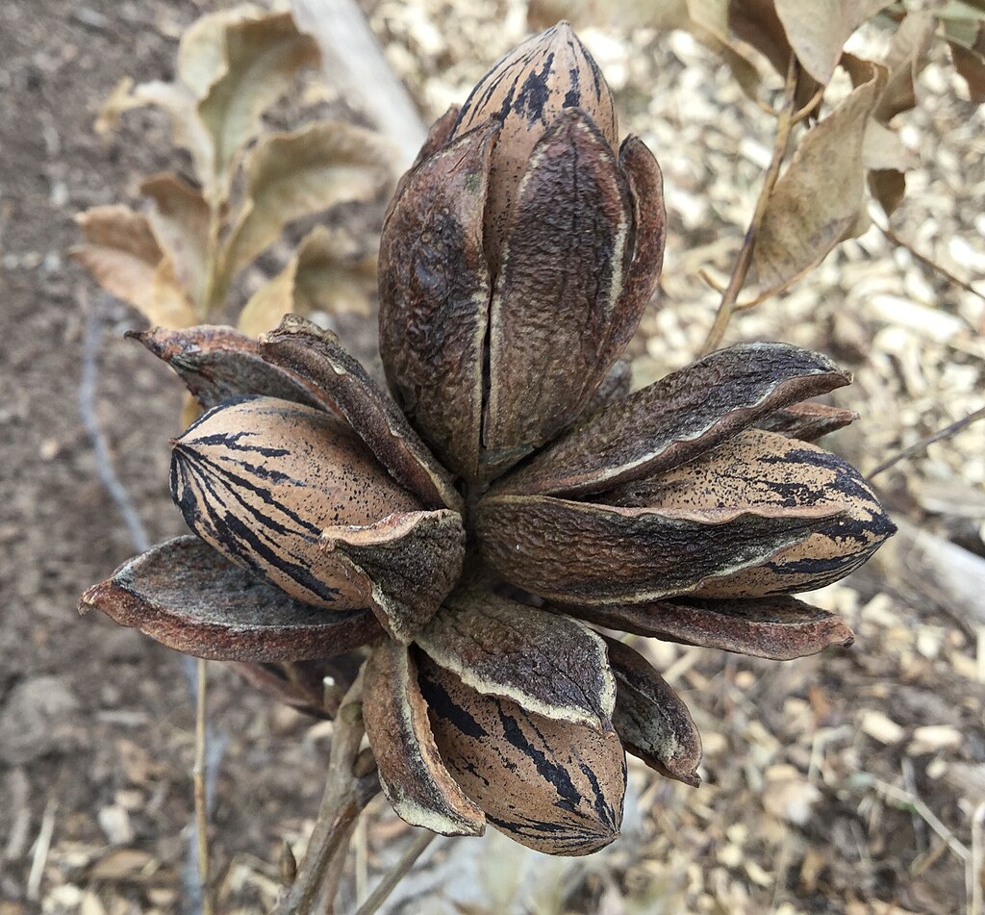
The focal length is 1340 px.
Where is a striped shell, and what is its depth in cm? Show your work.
Pixel: (776, 489)
Edge pixels: (622, 487), (887, 536)
Apparent size = √((887 - 622)² + (536 - 487)²) = 269 px
True size ≈ 3.5 cm
Distance from the camera = focal length · true size / apparent size = 1340 · 3.5 / 269 = 17.4 cm
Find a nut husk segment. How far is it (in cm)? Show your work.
Pixel: (439, 295)
Edge pixels: (444, 148), (444, 461)
Apparent size = 461 - 148 = 313 px
True size ≈ 4.2 cm
Distance from the camera = focal length · true size / apparent size = 1340 · 4.2 / 313 = 18.0 cm
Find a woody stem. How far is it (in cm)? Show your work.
Pixel: (757, 214)
Edge pixels: (713, 349), (795, 57)
Apparent size = √((795 - 713)² + (349 - 57)²) = 303 px
True size ≈ 4.8 cm
Distance from the camera = focal length · true size / apparent size = 1340 · 4.8 / 303 = 21.2 cm
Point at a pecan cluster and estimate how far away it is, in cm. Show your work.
Pixel: (502, 485)
Edge pixels: (408, 822), (591, 59)
Apparent size = √((591 - 408)² + (822 - 59)²) = 785 px
True size ≈ 10.2 cm
Distance from the camera = focal length · true size / apparent size = 1340 · 10.2 / 785 = 17.4 cm
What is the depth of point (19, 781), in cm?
31.2
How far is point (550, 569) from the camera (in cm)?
17.7
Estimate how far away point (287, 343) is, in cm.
17.2
